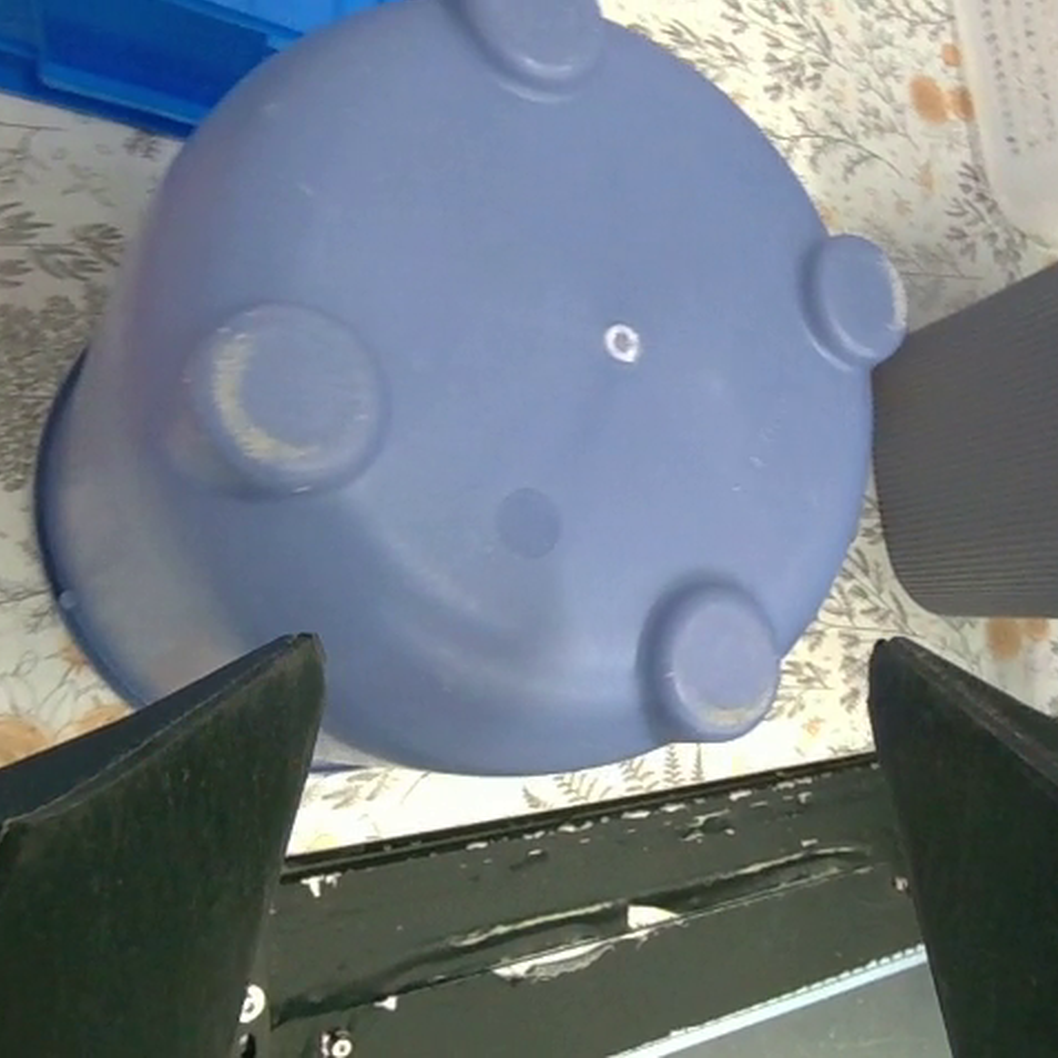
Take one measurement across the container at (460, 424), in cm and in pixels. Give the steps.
Actual size ≈ 17.8 cm
Edge pixels: (142, 243), (832, 577)
Size in pixels = √((832 − 142)² + (577 − 243)²) = 767 px
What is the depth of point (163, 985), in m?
0.098
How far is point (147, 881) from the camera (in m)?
0.094
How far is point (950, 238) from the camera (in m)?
0.709
